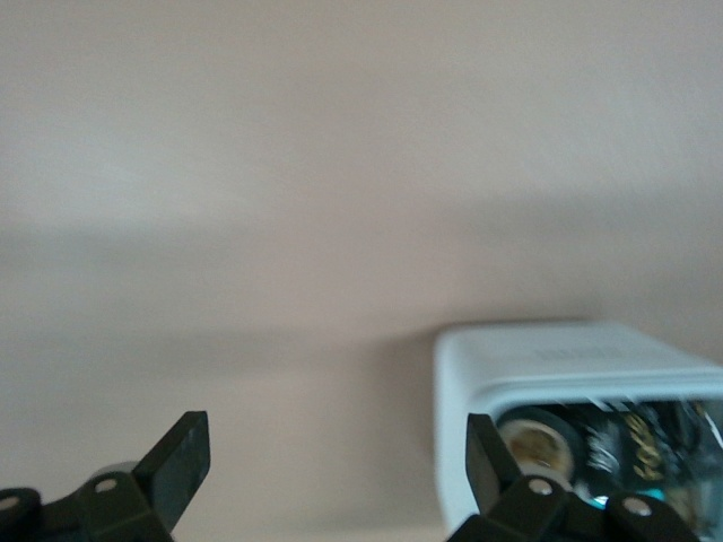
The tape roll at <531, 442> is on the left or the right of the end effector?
right
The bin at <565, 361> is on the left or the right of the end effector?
right
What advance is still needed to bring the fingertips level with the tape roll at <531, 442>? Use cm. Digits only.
5.8
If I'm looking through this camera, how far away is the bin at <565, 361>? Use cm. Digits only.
24.3
